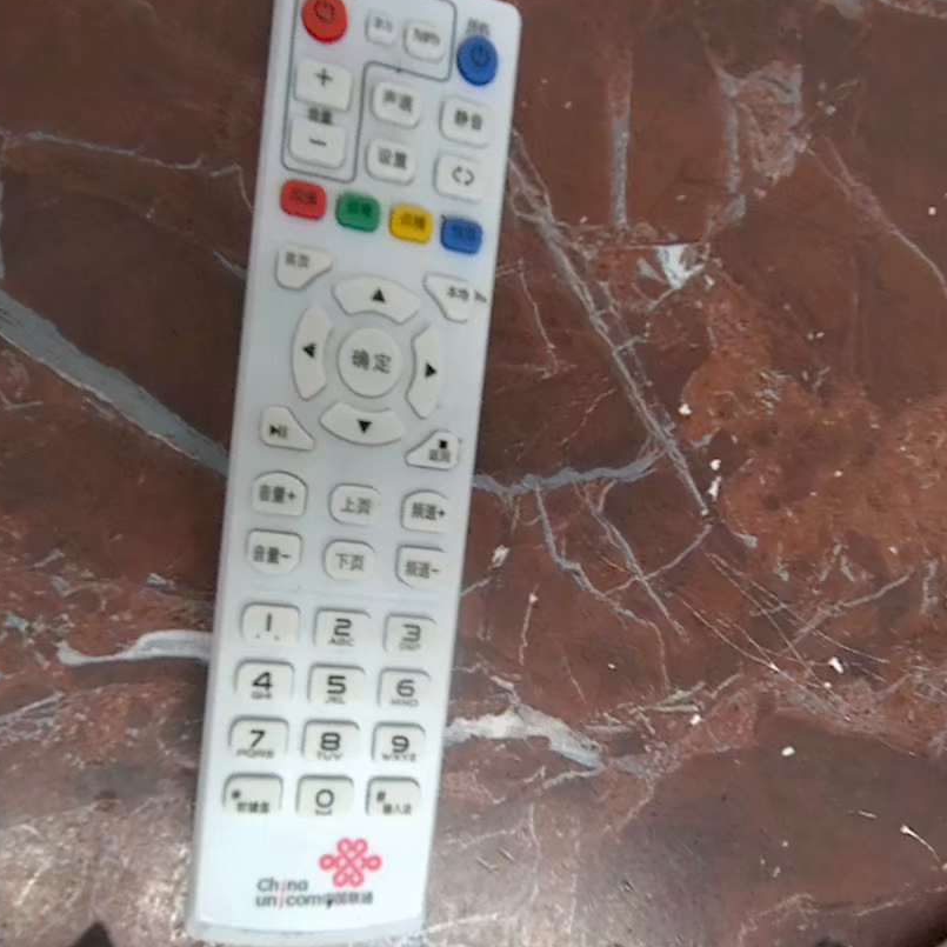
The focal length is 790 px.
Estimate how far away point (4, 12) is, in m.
0.151
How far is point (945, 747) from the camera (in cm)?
22.9
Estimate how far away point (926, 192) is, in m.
0.210
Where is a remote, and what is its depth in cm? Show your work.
Location: (391, 51)
Edge pixels: (231, 437), (472, 463)
Apparent size = √((472 − 231)² + (463 − 437)²) = 242 px
True size ≈ 4.8 cm
Depth = focal length × true size ÷ apparent size = 790 × 4.8 ÷ 242 = 15.7 cm
